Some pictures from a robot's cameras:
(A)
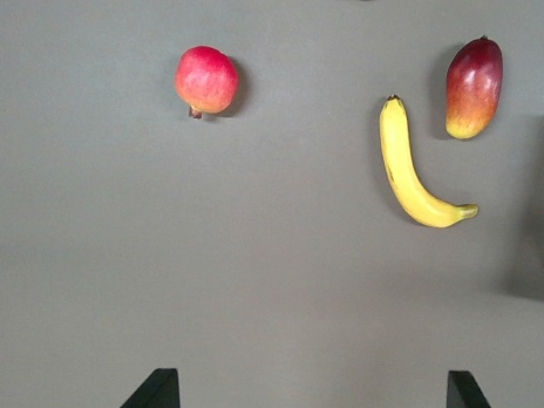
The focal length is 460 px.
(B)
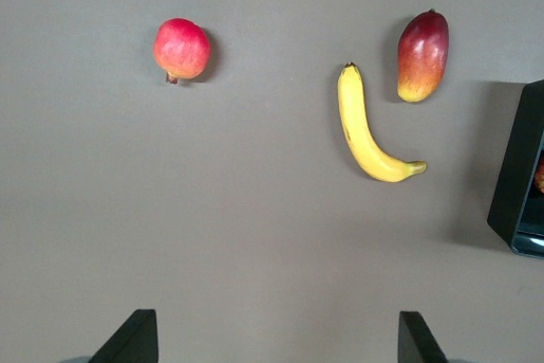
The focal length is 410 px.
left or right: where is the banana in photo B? right
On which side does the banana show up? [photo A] right
